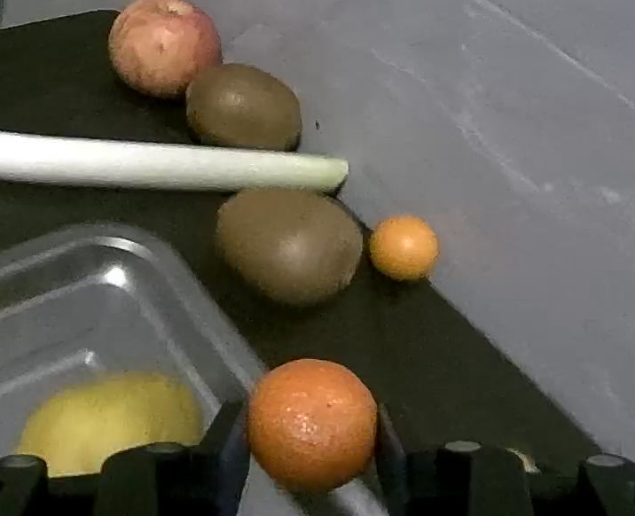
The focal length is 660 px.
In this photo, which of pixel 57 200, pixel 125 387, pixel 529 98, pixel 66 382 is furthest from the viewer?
pixel 57 200

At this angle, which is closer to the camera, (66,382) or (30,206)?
(66,382)

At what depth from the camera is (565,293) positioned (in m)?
0.296

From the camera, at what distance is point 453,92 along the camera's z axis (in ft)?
0.976

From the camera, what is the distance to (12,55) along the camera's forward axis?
366 millimetres

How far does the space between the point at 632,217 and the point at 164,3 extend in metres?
0.278

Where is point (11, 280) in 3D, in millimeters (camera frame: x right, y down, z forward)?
(-125, 9, 248)

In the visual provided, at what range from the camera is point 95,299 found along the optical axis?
10.52 inches

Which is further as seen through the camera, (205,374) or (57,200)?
(57,200)

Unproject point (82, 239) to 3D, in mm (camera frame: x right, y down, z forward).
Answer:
(-100, -8, 268)

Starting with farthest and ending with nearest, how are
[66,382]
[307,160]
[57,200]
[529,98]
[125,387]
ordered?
[307,160]
[57,200]
[529,98]
[66,382]
[125,387]

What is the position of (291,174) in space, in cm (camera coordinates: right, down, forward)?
(-1.4, -4.4, 34.1)

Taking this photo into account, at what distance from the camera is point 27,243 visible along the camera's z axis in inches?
10.20

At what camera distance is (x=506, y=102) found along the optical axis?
28.1 cm

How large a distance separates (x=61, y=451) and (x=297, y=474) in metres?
0.074

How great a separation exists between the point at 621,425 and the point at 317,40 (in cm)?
25.5

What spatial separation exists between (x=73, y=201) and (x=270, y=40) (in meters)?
0.146

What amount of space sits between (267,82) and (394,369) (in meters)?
0.163

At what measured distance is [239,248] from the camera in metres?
0.283

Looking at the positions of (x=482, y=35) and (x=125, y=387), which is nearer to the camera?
(x=125, y=387)

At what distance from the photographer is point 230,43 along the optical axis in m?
0.386

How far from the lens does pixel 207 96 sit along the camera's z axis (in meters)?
0.332

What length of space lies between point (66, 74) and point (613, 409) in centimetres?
36.0
